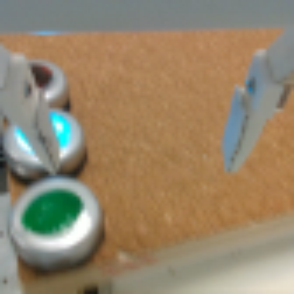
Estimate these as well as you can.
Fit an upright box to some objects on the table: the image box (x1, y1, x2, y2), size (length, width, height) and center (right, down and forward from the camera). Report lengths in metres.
1. green silver round button: [10, 178, 102, 270]; [0.063, 0.063, 0.037]; [-0.067, 0.061, 0.288] m

